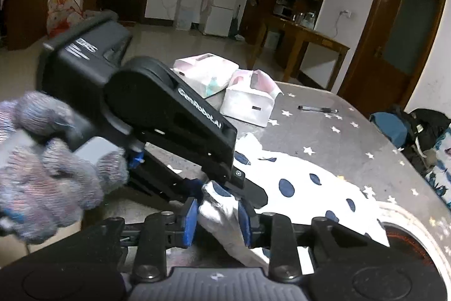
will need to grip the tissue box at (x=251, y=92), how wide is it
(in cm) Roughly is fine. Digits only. 8
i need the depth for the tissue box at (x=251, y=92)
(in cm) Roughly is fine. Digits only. 38
